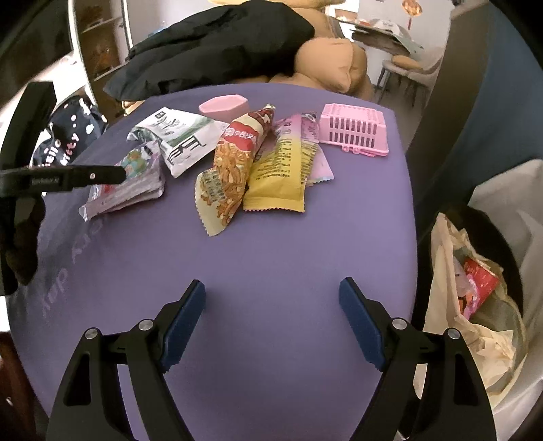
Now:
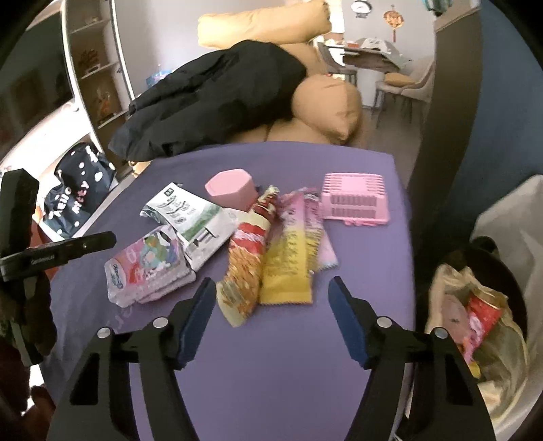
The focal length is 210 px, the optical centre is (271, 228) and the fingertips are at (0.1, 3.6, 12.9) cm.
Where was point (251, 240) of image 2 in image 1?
[241, 138]
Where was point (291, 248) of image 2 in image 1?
[284, 153]
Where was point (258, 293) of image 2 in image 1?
[243, 196]
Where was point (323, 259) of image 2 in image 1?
[318, 174]
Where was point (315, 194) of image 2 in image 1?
[313, 115]
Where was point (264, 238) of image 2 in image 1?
[256, 142]
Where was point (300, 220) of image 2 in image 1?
[296, 132]
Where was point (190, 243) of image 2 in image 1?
[174, 149]
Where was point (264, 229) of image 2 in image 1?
[257, 131]
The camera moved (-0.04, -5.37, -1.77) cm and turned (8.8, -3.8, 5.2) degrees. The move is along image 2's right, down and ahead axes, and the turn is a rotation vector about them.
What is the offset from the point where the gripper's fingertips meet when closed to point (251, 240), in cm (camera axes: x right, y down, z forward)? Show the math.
In image 1: (241, 138)
Lens distortion: too large to triangulate
Depth ≈ 17.6 cm
Right of the camera = (x - centre x) × depth / focal length = (251 - 271) × 17.6 / 210 = -1.7 cm
Down from the camera = (y - centre y) × depth / focal length = (240 - 228) × 17.6 / 210 = 1.0 cm
From the fingertips = (right, down, depth) - fingertips = (-1.7, 1.0, 17.6) - (0.1, 3.6, 12.9) = (-1.8, -2.6, 4.7) cm
Between the fingers? no
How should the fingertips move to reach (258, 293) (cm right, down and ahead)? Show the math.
In image 1: (243, 196)
Lens distortion: small
Without the rotation = (243, 196) rotated by (-8.8, 3.8, -5.2) degrees = (256, 231)
Parallax in y = 231 - 293 = -62 px
Pixels from centre = 231 - 228 = 3 px
Depth = (focal length × move down - pixels from centre × move ahead) / parallax = (210 × (-5.37) - 3 × (-1.77)) / (-62) = (-1127.7 - (-5.31)) / (-62) = -1122.39 / (-62) = 18.1 cm
Right of the camera ≈ -1.2 cm
Down from the camera ≈ 5.9 cm
From the fingertips = (right, down, depth) - fingertips = (-1.2, 5.9, 18.1) - (0.1, 3.6, 12.9) = (-1.3, 2.3, 5.2) cm
Between the fingers? no
